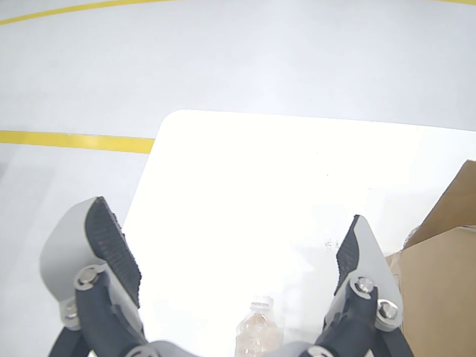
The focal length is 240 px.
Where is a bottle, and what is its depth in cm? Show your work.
Pixel: (259, 335)
Edges: (236, 328), (280, 328)
Size in the image = 280 − 236 = 44 px
Physical size ≈ 7.1 cm
Depth = focal length × physical size / size in the image = 240 × 7.1 / 44 = 38.7 cm
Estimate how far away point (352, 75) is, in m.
1.306
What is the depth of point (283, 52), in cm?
143.5
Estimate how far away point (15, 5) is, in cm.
223.9
